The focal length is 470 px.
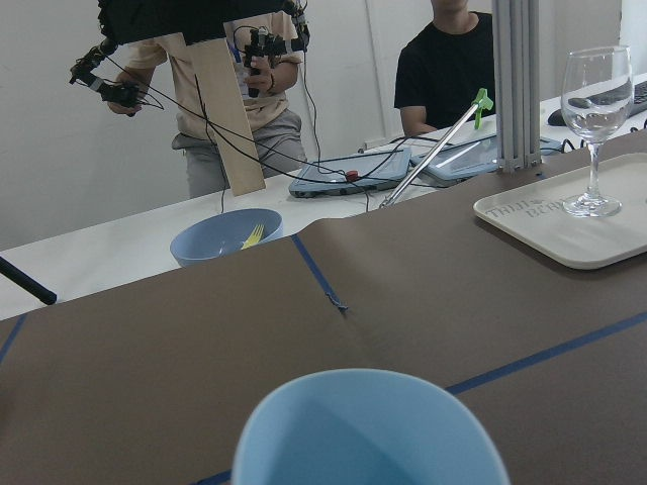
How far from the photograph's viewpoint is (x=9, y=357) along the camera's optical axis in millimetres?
569

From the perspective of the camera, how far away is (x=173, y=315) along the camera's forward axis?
22.98 inches

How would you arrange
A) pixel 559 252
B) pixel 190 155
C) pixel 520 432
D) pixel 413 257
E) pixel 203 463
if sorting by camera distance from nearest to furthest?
pixel 520 432, pixel 203 463, pixel 559 252, pixel 413 257, pixel 190 155

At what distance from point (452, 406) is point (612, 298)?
345 millimetres

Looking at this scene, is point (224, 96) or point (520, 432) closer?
point (520, 432)

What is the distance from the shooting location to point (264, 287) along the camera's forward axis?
1.974ft

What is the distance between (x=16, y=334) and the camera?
2.025ft

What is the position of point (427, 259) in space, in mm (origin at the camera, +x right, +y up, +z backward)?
(128, -17, -585)

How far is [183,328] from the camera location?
1.809 feet

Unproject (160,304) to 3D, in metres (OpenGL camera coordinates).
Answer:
(-0.214, -0.078, -0.614)

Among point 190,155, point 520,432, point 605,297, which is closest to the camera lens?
point 520,432

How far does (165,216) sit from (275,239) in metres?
0.634

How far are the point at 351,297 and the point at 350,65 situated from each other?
7.444 ft

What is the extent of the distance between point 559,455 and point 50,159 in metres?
2.514

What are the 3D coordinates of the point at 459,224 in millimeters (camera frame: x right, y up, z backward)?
(188, 28, -651)

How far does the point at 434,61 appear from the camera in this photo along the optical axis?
1728mm

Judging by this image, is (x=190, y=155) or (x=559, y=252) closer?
(x=559, y=252)

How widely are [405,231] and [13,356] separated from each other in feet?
1.722

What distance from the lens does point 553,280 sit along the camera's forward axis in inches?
19.52

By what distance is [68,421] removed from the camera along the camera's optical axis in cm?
44.5

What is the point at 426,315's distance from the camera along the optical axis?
1.592ft

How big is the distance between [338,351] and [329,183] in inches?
28.27

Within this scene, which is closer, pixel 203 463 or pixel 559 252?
pixel 203 463
